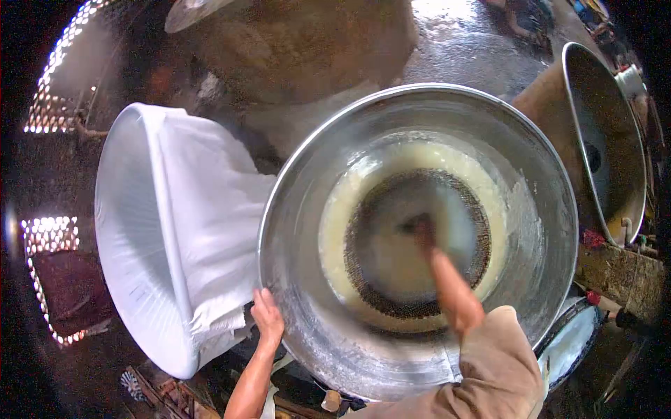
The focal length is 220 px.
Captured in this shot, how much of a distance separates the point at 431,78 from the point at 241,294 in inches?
52.86

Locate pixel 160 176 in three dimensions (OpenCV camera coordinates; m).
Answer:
(-0.333, -0.065, 0.285)

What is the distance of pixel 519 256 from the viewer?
544mm

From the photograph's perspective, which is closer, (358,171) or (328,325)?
(328,325)

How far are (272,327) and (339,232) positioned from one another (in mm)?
451

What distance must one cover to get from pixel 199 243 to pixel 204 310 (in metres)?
0.137

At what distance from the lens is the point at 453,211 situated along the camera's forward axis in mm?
703

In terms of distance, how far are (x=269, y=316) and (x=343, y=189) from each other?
519 millimetres

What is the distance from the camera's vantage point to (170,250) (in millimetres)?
283

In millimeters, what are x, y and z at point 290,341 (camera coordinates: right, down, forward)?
(-127, 314, 442)

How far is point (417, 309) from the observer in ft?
2.350

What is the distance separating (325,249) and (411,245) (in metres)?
0.320

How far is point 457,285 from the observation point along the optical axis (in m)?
0.400

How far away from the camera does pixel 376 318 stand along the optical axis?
0.717m

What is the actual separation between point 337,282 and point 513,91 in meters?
1.496

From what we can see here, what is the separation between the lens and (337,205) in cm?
79.5

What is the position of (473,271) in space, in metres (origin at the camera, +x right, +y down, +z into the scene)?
(0.481, 0.222, 0.672)

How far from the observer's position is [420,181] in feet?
2.253

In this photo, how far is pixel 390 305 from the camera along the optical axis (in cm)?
73.3
